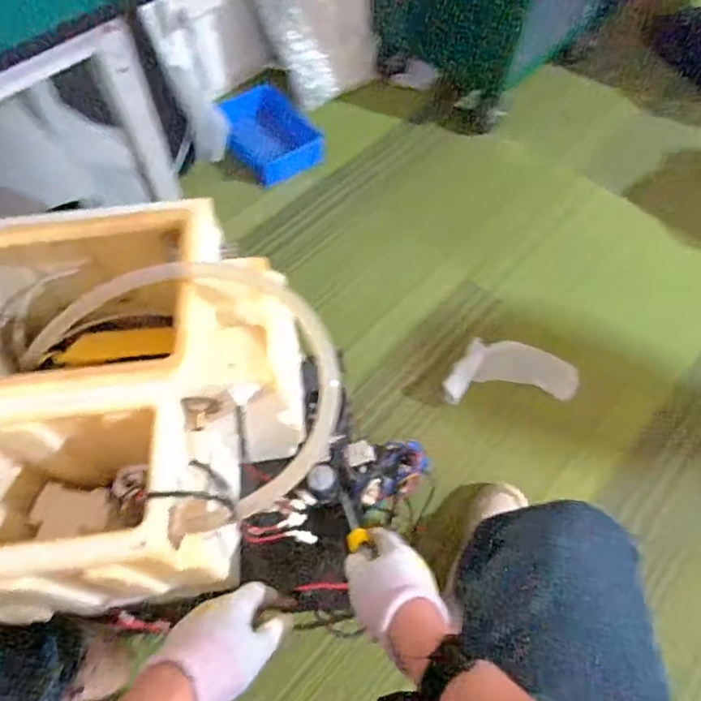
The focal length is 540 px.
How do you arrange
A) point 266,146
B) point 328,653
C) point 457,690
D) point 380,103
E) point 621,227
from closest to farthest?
point 457,690
point 328,653
point 621,227
point 266,146
point 380,103

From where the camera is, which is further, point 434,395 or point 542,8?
point 542,8

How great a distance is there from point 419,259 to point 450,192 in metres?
0.234

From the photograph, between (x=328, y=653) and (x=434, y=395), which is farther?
(x=434, y=395)

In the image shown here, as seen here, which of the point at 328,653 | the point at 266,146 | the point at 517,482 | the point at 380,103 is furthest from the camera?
the point at 380,103

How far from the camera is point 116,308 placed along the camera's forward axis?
78.5 cm

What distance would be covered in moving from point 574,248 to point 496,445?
540 millimetres

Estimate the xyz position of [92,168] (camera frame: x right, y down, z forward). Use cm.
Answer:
(-53.7, -37.9, 111.5)

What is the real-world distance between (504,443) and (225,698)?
2.605ft

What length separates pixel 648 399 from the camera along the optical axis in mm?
1127

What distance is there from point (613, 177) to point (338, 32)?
3.005ft

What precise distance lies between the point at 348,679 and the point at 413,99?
148.7 centimetres

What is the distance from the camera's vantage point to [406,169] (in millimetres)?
1476

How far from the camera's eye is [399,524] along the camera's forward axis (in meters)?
0.988

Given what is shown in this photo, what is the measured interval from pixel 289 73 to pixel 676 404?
1.303 metres

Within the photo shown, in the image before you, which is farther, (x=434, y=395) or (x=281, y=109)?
(x=281, y=109)

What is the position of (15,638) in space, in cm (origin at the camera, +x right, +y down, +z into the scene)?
(-42.0, 36.0, 67.1)

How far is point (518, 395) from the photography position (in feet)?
3.610

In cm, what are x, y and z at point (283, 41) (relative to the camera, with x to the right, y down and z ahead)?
(-18.6, -85.8, 149.0)

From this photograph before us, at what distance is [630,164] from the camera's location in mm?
1554

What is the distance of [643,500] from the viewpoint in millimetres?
1062

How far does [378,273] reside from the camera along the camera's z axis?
1319mm

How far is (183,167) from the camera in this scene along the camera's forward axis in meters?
1.445
